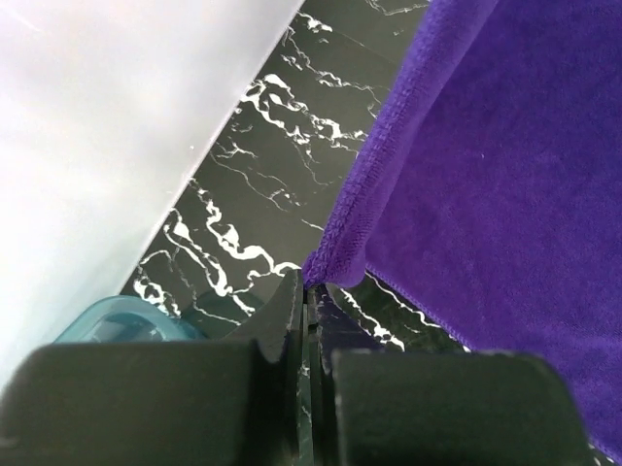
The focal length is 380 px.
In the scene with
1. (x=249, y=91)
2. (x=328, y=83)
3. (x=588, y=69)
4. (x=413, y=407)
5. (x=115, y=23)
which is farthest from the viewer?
(x=249, y=91)

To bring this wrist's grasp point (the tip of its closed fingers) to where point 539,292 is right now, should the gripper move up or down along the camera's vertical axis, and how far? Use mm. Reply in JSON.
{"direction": "down", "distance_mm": 22}

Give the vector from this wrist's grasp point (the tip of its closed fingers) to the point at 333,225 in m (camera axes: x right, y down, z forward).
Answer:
(0.010, -0.024, 0.002)

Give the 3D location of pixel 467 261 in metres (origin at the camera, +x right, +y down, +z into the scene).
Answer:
(0.120, 0.019, 0.291)

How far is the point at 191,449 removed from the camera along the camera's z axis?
0.094 feet

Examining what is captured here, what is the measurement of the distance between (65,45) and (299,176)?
19.5 centimetres

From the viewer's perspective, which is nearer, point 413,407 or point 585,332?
point 413,407

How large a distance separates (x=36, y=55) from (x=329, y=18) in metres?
0.241

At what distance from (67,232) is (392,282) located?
279mm

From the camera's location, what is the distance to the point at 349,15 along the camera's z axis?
34.4cm

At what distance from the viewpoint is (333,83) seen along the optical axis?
0.345 metres

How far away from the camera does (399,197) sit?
12.18 inches

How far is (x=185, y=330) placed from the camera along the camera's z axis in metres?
0.332

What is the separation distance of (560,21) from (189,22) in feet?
0.925

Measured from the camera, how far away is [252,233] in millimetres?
363

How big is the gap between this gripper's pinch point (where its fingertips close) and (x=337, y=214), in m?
0.031

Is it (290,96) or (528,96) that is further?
(290,96)

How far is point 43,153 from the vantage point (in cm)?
26.5

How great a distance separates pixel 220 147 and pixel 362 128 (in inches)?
5.81

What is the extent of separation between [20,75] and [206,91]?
14.7cm

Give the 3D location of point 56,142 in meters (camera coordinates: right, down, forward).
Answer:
(-0.183, -0.068, 0.268)

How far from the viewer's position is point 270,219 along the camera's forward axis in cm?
35.7

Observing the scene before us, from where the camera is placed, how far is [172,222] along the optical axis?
39.8 centimetres

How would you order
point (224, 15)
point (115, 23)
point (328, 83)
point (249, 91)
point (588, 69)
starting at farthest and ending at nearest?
point (249, 91)
point (328, 83)
point (224, 15)
point (588, 69)
point (115, 23)

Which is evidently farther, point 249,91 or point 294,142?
point 249,91

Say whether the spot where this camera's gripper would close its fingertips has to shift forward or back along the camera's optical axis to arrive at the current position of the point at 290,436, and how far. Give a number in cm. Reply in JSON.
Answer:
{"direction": "back", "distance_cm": 8.0}

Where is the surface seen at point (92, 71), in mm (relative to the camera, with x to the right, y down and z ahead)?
(-151, -114, 257)
